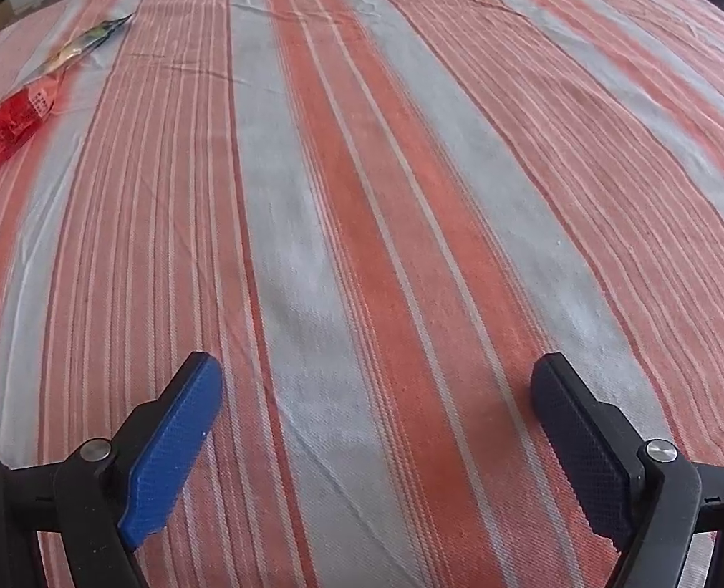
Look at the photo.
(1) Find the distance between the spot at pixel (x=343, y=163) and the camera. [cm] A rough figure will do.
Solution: 16
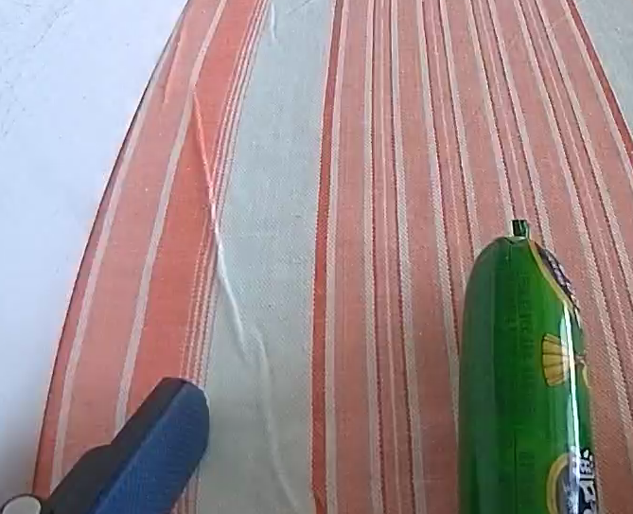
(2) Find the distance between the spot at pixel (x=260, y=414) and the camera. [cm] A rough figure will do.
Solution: 12
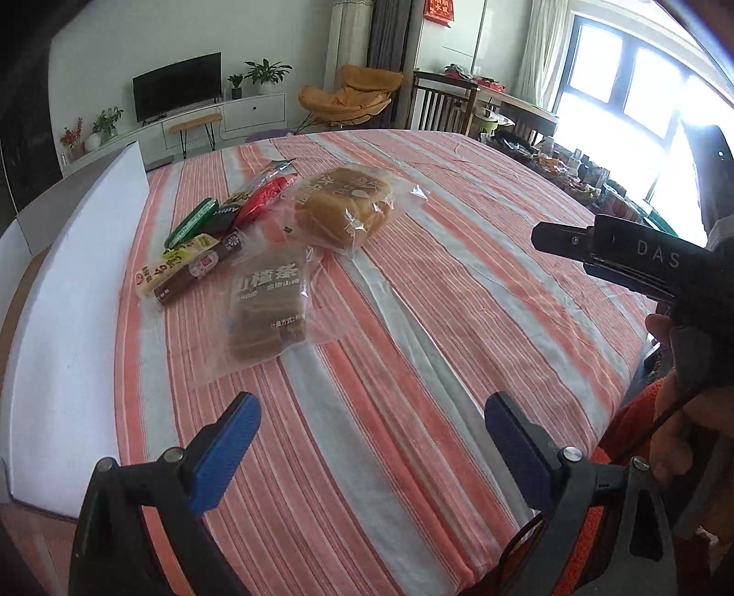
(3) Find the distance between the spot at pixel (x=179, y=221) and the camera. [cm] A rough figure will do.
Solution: 27
